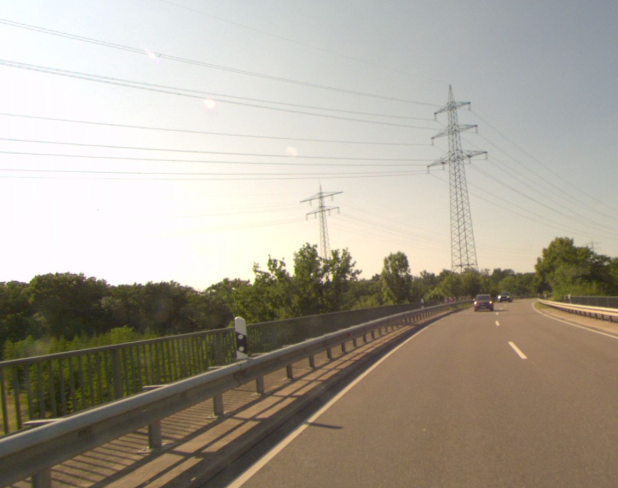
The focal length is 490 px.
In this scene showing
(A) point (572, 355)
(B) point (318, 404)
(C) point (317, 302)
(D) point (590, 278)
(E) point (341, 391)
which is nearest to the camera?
(B) point (318, 404)

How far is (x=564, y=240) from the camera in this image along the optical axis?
65737 millimetres

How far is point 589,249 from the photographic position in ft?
174

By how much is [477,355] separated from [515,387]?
5265mm

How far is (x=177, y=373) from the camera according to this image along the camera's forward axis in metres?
7.67

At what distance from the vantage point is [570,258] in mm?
53306

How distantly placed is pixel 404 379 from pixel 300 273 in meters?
19.5

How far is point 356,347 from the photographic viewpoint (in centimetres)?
1400

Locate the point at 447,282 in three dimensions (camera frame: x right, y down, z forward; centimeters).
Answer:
(1867, 492, 6458)

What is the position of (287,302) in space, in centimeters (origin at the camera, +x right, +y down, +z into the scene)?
(-99, 297, 2563)

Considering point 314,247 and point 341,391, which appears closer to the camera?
point 341,391

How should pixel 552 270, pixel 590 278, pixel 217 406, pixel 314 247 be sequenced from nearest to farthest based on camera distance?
pixel 217 406
pixel 314 247
pixel 590 278
pixel 552 270

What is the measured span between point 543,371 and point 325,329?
6.65 meters

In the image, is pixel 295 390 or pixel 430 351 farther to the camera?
pixel 430 351

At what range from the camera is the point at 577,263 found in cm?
5347

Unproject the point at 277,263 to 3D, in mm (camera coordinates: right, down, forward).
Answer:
(-1618, 1120, 29221)

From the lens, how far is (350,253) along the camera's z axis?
85.7 feet

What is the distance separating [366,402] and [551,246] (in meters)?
67.0

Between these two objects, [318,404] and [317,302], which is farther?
[317,302]

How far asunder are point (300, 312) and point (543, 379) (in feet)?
53.9

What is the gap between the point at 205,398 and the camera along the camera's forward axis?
575cm

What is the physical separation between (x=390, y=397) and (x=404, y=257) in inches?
1825

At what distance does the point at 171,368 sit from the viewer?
748 cm
